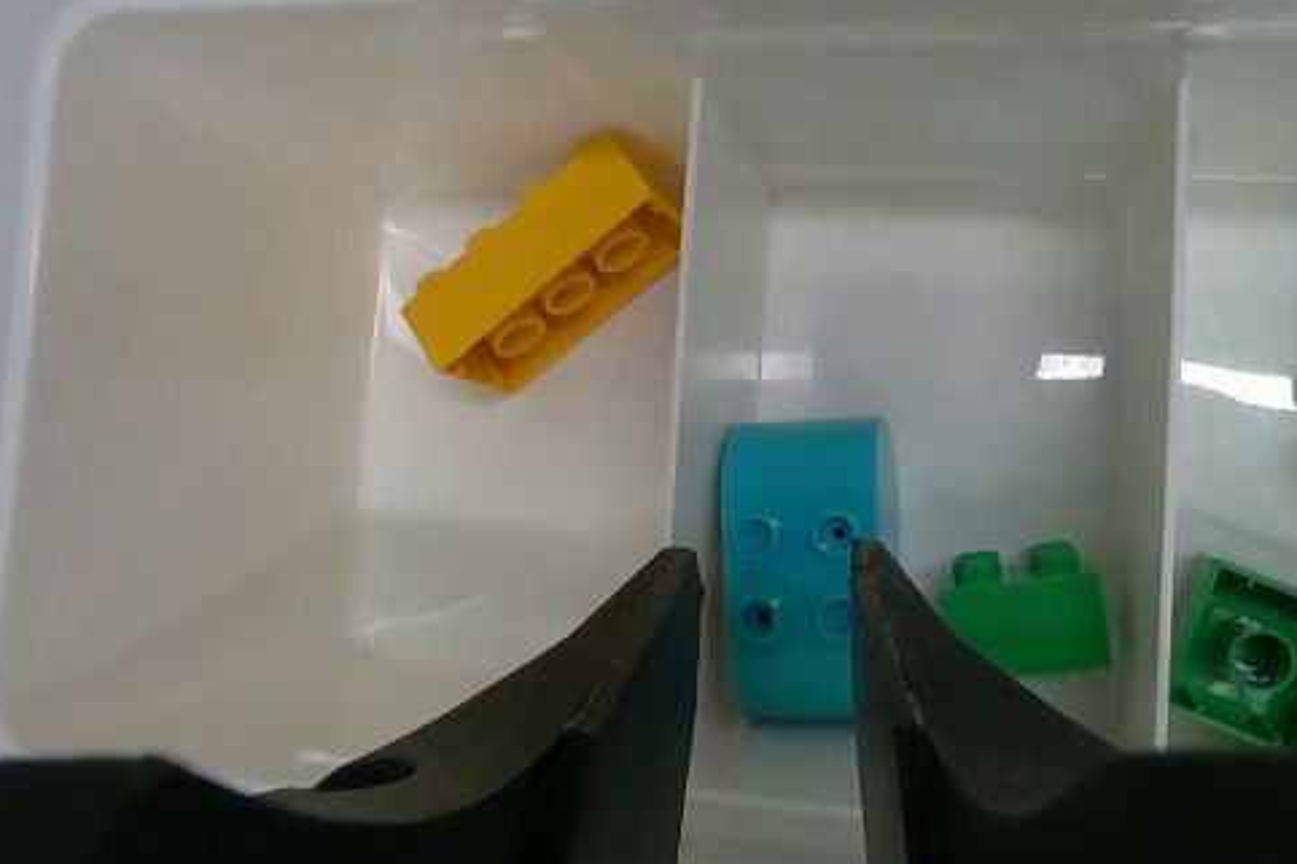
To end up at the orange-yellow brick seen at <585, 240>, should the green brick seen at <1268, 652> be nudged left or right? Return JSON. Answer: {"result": "left"}
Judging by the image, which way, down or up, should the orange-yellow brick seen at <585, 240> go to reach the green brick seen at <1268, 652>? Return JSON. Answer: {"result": "down"}
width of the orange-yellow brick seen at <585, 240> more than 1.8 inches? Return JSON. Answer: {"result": false}
